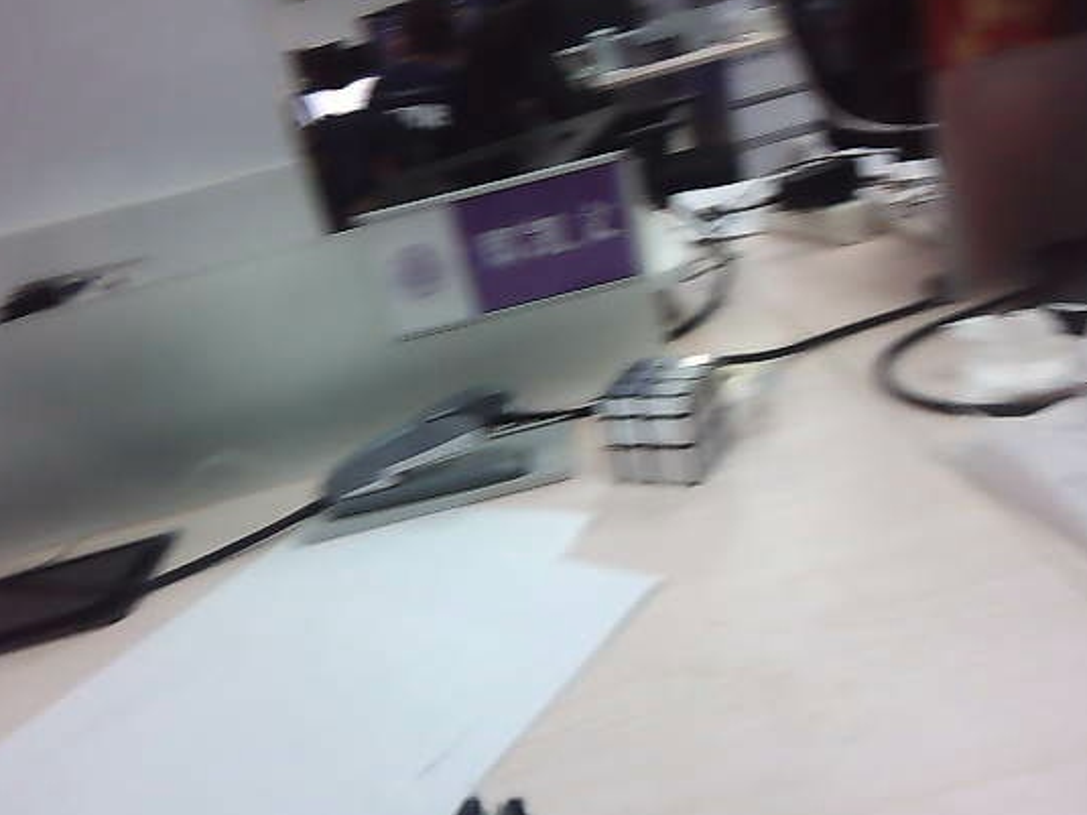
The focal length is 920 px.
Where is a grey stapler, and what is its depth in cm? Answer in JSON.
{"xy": [454, 456], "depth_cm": 60.1}
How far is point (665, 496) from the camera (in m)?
0.531
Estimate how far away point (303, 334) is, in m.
0.656
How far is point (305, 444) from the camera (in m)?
0.693
